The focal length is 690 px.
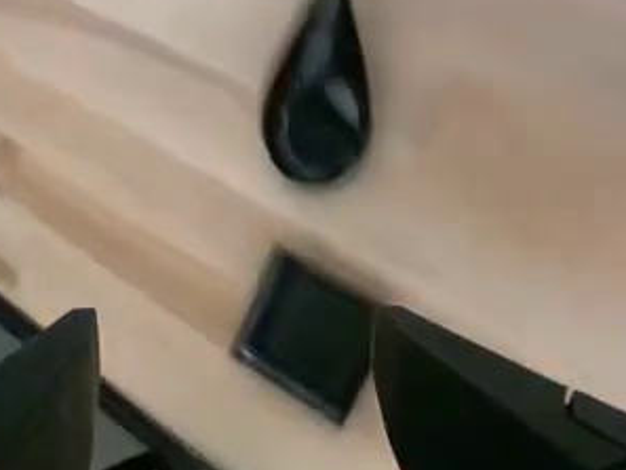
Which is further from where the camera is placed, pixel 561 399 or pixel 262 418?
pixel 262 418

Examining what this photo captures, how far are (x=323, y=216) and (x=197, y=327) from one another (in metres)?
0.094

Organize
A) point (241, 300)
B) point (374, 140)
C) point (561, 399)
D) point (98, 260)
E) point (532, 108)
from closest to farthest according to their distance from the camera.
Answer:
1. point (561, 399)
2. point (532, 108)
3. point (374, 140)
4. point (241, 300)
5. point (98, 260)

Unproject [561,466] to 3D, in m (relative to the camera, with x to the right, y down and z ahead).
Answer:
(0.022, 0.021, 0.069)

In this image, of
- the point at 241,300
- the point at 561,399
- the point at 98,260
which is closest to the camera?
the point at 561,399

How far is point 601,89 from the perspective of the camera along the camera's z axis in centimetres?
26.3

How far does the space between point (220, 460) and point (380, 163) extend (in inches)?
7.01

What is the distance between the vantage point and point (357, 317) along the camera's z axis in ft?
1.007

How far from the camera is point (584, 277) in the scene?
27.6 centimetres

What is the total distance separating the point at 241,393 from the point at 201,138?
0.130 meters

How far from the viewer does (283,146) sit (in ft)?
1.007

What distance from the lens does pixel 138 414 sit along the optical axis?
14.90 inches

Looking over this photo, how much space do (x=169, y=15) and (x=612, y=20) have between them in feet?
0.617

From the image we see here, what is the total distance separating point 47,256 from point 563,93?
28.2 cm

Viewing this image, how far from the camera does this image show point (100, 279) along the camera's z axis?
0.373 metres

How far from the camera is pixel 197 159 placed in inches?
13.18

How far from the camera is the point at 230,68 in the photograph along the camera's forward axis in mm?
319

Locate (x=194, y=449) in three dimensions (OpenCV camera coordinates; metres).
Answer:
(-0.064, 0.116, 0.367)

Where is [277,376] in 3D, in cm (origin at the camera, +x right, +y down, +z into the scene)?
(-1.8, 6.6, 32.6)

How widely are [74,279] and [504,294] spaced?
0.231 m

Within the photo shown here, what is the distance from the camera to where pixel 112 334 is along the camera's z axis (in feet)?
1.233

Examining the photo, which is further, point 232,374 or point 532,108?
point 232,374

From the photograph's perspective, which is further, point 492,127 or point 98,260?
point 98,260
